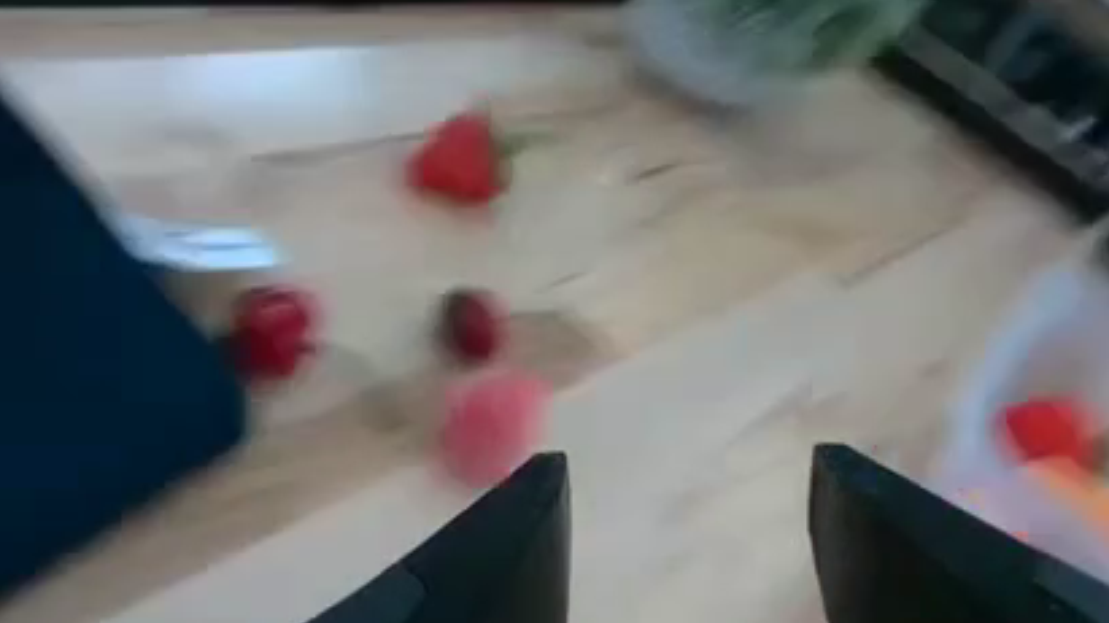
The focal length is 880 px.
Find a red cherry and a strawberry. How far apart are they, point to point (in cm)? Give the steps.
Red cherry: pixel (276, 324), depth: about 22.5 cm
Strawberry: pixel (454, 168), depth: about 31.5 cm
Gap in the image plane: about 6.5 cm
Depth gap = 31.5 - 22.5 = 9.0 cm
Distance = sqrt(gap in the image plane^2 + depth gap^2) = sqrt(6.5^2 + 9.0^2) = 11.1 cm
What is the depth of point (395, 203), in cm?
31.3
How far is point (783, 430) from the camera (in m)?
0.312
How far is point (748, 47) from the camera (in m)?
0.441
